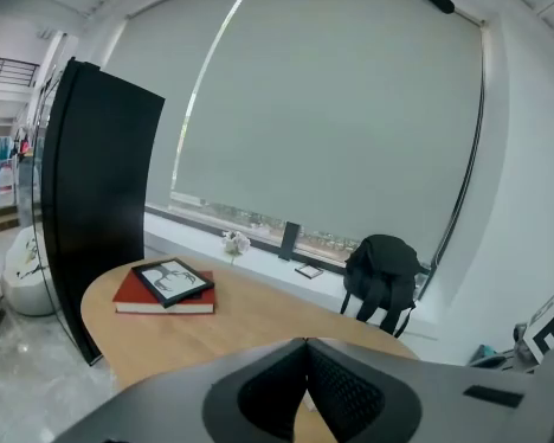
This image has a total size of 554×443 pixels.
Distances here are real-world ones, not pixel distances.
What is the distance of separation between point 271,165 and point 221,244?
20.98 inches

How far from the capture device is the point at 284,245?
1.025m

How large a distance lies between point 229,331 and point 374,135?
1.027 metres

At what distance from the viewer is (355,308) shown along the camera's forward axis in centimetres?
72.2

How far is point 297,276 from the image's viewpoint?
866 mm

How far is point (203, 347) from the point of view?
0.302m

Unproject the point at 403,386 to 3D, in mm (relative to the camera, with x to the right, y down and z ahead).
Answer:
(45, 60, 38)

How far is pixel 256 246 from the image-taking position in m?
1.123

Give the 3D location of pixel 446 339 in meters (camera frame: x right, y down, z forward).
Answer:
(0.965, 0.645, 0.606)

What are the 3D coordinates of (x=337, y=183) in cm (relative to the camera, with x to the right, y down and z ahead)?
(30.4, -20.3, 88.5)

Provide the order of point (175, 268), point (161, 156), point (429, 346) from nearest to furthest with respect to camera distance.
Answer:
point (175, 268) < point (429, 346) < point (161, 156)

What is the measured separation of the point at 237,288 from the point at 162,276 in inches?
8.74

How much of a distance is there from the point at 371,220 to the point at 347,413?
3.074 ft

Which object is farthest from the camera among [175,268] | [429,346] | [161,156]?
[161,156]

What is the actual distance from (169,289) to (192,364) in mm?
194

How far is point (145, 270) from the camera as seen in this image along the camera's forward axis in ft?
1.457

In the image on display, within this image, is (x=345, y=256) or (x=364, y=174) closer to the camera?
(x=364, y=174)

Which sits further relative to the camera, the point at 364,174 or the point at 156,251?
the point at 156,251

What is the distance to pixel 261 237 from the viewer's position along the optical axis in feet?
3.826

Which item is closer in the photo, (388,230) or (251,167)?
(388,230)

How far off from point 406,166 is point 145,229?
1.529m

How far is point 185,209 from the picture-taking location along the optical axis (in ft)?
3.784

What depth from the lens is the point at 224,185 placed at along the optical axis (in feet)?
3.426
